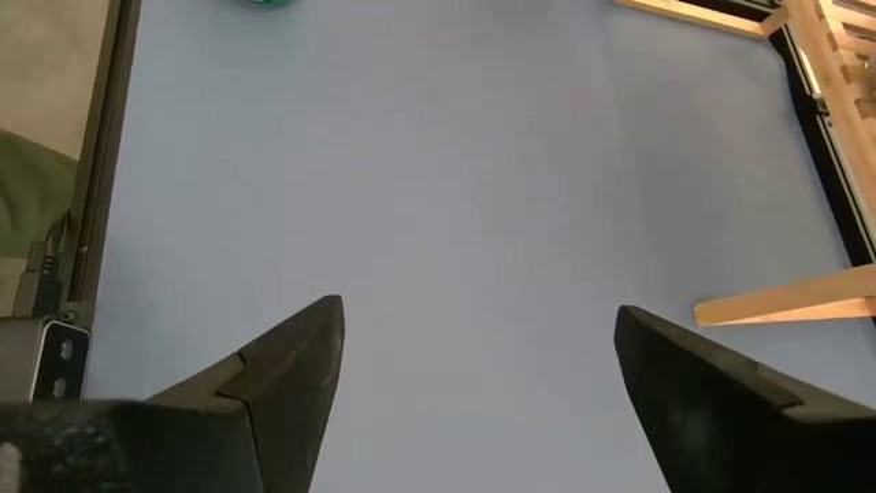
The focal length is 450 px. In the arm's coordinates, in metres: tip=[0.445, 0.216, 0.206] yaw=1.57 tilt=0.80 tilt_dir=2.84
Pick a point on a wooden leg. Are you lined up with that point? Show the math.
Wooden leg: at (835, 296)
Where the gripper would land if lowered straight down: (368, 392)
Offset right in the image ≈ 0.300 m
Offset up in the image ≈ 0.061 m
Image right, in the arm's axes = (cos(yaw), sin(yaw)) = (cos(1.57), sin(1.57)) = (0.001, 1.000)
Image up, in the arm's axes = (-sin(yaw), cos(yaw)) = (-1.000, 0.001)
Move = offset right × image right + offset up × image up = 0.300 × (0.001, 1.000) + 0.061 × (-1.000, 0.001) = (-0.061, 0.300) m
Goal = tip + move = (0.445, 0.216) + (-0.061, 0.300) = (0.384, 0.516) m
Length of the move = √((-0.061)² + 0.300²) = 0.306 m
Lined up (within 0.02 m)? 0.306 ≥ 0.02, so no
